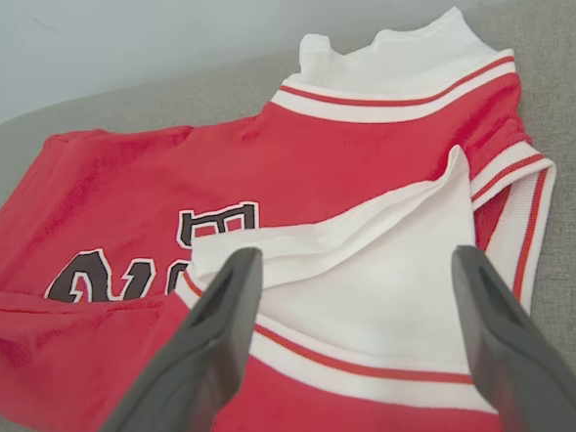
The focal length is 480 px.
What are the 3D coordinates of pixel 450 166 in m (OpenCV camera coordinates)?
(0.071, -0.022, 0.204)

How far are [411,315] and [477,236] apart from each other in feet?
0.152

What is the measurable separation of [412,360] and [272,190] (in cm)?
12.6

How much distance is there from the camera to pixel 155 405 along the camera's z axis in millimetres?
73

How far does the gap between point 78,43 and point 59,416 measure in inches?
21.73

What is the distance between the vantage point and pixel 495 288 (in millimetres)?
88

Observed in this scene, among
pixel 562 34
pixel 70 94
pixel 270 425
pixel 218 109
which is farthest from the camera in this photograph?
pixel 70 94

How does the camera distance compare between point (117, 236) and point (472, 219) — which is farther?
point (117, 236)

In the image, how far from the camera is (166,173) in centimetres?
32.7

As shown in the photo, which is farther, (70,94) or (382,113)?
(70,94)

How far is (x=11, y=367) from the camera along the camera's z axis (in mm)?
284

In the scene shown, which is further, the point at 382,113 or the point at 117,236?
the point at 117,236

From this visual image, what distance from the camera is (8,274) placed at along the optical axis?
36.2 cm

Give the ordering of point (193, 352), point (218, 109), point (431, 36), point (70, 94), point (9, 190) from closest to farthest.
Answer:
point (193, 352), point (431, 36), point (218, 109), point (9, 190), point (70, 94)

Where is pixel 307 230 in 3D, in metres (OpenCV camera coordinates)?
(0.010, 0.007, 0.233)

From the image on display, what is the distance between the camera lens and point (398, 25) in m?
0.485

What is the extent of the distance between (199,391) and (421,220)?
0.153 metres

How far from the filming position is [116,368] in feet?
0.823

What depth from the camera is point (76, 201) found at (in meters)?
0.362

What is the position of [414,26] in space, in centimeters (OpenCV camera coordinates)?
(12.9, -19.6, 47.7)

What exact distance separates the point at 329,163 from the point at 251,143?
6.8cm

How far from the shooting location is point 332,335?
196 millimetres
